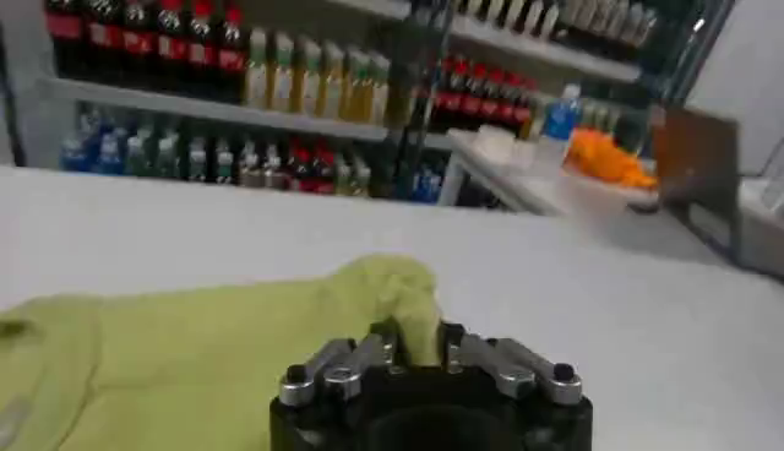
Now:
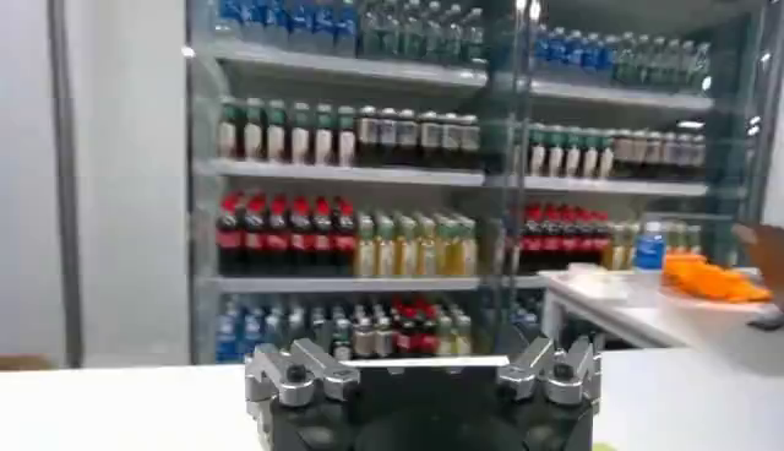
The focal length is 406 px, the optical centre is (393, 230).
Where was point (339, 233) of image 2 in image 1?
[221, 46]
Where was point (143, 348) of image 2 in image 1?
out of view
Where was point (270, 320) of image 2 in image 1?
[133, 142]
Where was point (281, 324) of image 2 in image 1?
[147, 148]
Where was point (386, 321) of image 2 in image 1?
[277, 162]
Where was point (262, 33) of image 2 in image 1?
out of view
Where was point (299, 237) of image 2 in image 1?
[167, 41]
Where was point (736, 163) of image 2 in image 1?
[676, 54]
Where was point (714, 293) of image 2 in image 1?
[609, 175]
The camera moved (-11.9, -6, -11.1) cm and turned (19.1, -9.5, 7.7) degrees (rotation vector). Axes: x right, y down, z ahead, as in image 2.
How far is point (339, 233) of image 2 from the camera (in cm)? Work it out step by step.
Same point in image 1: (221, 46)
Lens distortion: small
Without the rotation = (221, 46) rotated by (-19.1, 9.5, -7.7) degrees = (294, 215)
Shift in x = 294 - 339 = -45 px
Pixels from centre = 294 - 393 = -99 px
Depth = (focal length * move right - pixels from centre * move ahead) / shift = (406 * (-11.9) - (-99) * (-11.1)) / (-45) = (-4831.4 - 1098.9) / (-45) = -5930.3 / (-45) = 131.8 cm
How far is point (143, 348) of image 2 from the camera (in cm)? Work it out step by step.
Same point in image 1: out of view, so can't triangulate
Depth: about 180.4 cm
